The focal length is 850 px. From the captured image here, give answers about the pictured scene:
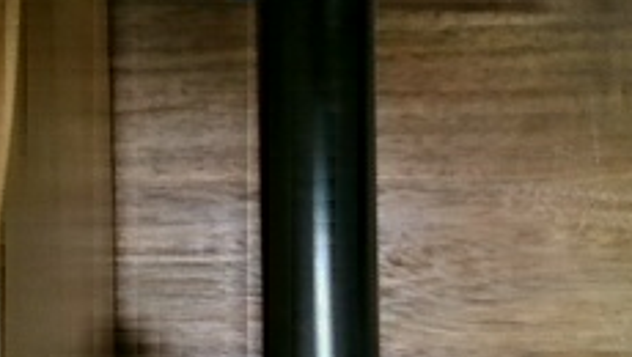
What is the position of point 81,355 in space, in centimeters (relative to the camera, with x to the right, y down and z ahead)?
(-5.2, 3.9, 18.5)

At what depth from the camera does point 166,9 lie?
217 mm

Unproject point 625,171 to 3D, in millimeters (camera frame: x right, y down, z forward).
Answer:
(80, -2, 222)

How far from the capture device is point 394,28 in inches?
8.66

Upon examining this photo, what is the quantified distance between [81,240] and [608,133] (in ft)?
0.443

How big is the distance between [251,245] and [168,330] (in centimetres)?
3.0

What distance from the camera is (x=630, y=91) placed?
22.3cm

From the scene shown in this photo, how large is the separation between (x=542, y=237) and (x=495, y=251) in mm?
13

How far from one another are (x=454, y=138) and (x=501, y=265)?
0.114 feet

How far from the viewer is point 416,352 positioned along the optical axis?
21.7 cm

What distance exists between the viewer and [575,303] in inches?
8.67

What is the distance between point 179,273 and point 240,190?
0.086 feet

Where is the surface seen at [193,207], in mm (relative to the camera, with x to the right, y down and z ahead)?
(-31, 7, 216)

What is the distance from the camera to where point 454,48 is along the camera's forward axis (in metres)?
0.221

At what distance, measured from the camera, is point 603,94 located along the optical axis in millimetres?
222

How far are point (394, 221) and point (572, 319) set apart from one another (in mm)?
53

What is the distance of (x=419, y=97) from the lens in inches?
8.65

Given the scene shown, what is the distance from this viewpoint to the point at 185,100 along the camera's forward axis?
217 millimetres
